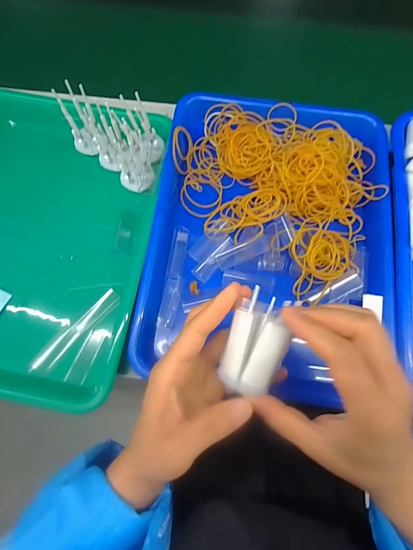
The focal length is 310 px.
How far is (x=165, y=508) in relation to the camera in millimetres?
239

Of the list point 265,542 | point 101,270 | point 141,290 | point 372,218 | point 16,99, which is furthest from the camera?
point 101,270

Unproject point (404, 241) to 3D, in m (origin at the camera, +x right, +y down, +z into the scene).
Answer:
(0.201, -0.034, 0.319)

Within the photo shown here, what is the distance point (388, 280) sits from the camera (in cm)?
31.6

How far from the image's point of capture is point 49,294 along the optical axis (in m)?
0.456

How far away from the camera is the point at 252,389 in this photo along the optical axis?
218 millimetres

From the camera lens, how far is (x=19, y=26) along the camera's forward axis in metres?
1.065

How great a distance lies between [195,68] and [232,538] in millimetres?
1066

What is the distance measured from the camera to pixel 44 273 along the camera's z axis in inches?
17.70

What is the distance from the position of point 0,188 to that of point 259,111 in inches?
13.34

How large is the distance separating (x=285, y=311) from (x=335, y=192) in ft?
0.668

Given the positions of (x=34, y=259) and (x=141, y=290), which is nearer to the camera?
(x=141, y=290)

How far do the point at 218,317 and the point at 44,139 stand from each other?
14.87 inches

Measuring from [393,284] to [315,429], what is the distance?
0.599 feet

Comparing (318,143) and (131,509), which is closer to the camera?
(131,509)

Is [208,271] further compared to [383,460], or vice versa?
[208,271]

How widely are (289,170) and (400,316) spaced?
18.8cm

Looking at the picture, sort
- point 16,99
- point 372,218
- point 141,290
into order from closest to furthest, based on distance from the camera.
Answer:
point 141,290
point 372,218
point 16,99

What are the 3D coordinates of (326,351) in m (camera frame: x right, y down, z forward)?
(0.072, 0.046, 0.187)

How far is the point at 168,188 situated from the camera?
0.353 meters

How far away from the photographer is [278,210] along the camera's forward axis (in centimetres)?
34.3

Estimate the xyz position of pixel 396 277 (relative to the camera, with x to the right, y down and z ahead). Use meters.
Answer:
(0.190, 0.003, 0.314)

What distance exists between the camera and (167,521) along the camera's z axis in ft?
0.766
